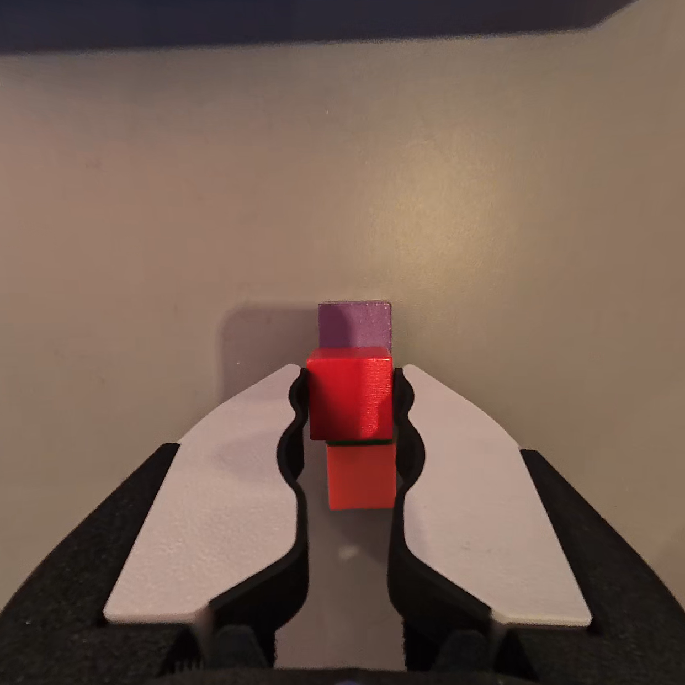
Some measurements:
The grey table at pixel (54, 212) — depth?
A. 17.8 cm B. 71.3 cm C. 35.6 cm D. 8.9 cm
A
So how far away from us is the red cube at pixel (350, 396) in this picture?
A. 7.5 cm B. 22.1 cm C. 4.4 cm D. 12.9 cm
D
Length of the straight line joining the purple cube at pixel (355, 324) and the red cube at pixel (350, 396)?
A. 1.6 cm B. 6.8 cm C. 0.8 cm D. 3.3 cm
D
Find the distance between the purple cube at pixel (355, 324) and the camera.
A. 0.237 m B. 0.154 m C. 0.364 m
B
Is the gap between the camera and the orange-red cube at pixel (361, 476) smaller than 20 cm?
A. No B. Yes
B
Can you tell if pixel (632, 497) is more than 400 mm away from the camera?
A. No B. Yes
A
